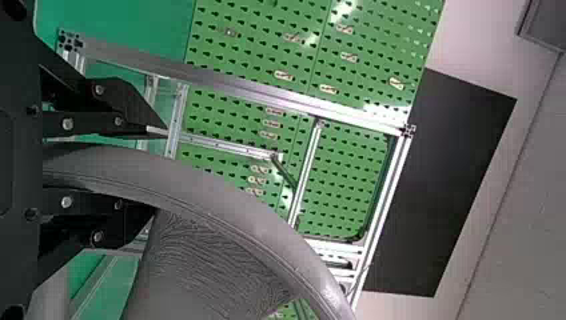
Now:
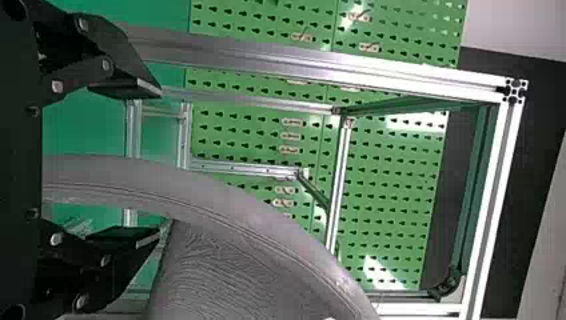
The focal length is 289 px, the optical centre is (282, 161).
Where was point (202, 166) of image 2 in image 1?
[190, 139]
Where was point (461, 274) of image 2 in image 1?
[365, 230]
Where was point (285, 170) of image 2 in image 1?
[262, 152]
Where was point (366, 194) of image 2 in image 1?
[328, 181]
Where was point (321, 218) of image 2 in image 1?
[287, 197]
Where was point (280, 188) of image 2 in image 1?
[256, 167]
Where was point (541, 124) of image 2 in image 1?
[477, 143]
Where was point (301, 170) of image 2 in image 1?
[276, 154]
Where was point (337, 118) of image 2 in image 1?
[311, 117]
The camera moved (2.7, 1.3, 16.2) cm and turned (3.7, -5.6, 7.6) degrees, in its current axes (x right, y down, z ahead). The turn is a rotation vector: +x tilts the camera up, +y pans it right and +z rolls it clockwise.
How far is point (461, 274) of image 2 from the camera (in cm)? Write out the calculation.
In image 1: (365, 230)
Lens distortion: small
With the camera's turn undone = (365, 230) rotated by (-3.7, 5.6, -7.6) degrees = (408, 239)
Parallax in x = 408 - 461 = -53 px
Pixels from centre = 408 - 282 = 126 px
Depth = (focal length · move right - pixels from centre · move ahead) / parallax = (289 · 2.7 - 126 · 16.2) / (-53) = (780.3 - 2041.2) / (-53) = -1260.9 / (-53) = 23.8 cm
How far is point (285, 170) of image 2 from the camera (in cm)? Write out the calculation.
In image 1: (262, 152)
Lens distortion: small
With the camera's turn undone = (262, 152) rotated by (-3.7, 5.6, -7.6) degrees = (290, 171)
Parallax in x = 290 - 285 = 5 px, too small to triangulate
Depth ≈ 103.5 cm
